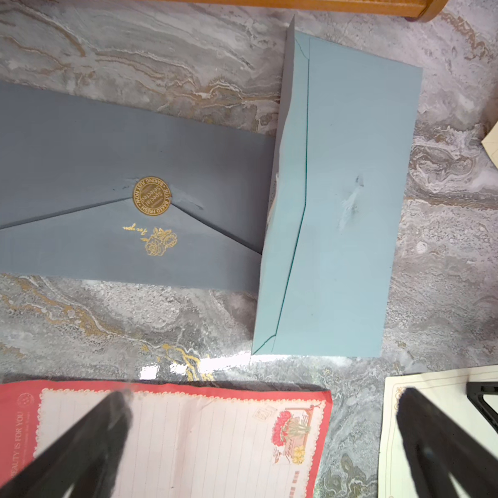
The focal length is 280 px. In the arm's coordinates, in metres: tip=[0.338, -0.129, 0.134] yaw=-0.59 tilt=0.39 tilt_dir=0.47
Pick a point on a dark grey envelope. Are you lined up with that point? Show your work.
Dark grey envelope: pixel (111, 180)
Going straight down, the gripper lands at: (232, 293)
Error right in the image ~ -0.079 m
Error up in the image ~ 0.079 m
Image right, in the arm's axes = (cos(yaw), sin(yaw)) = (cos(-0.59), sin(-0.59)) = (0.831, -0.556)
Image up, in the arm's axes = (-sin(yaw), cos(yaw)) = (0.556, 0.831)
Move = error right * image right + error up * image up = -0.079 * (0.831, -0.556) + 0.079 * (0.556, 0.831) = (-0.022, 0.110) m
New position = tip + move = (0.338, -0.129) + (-0.022, 0.110) = (0.316, -0.019) m
Length of the move = sqrt((-0.022)**2 + 0.110**2) = 0.112 m
Lined up (within 0.02 m)? 0.112 >= 0.02, so no
